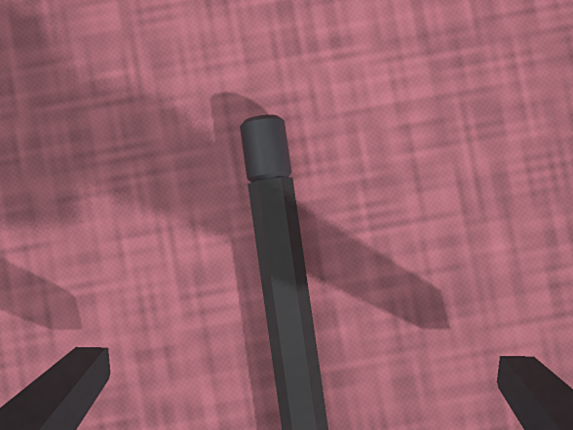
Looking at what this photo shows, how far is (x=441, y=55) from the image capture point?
0.343 ft

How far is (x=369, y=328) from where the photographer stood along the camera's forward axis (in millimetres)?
104

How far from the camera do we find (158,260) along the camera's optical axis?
0.343 ft

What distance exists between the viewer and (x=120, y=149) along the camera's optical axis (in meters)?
0.105

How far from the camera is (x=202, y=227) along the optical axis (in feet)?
0.343

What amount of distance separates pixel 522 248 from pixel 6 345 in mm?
111

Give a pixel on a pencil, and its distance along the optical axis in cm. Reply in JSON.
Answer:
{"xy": [284, 280], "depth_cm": 9.5}

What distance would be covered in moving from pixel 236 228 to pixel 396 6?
0.193ft

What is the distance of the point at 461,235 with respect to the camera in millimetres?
104

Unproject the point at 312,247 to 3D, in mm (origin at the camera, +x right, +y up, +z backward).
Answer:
(5, -7, -104)

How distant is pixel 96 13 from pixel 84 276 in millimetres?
57

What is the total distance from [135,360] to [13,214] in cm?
4.1

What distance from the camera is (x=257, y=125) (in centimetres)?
9.6

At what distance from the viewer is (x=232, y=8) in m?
0.105

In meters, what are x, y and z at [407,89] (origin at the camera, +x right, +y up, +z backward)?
(0.026, 0.027, -0.105)
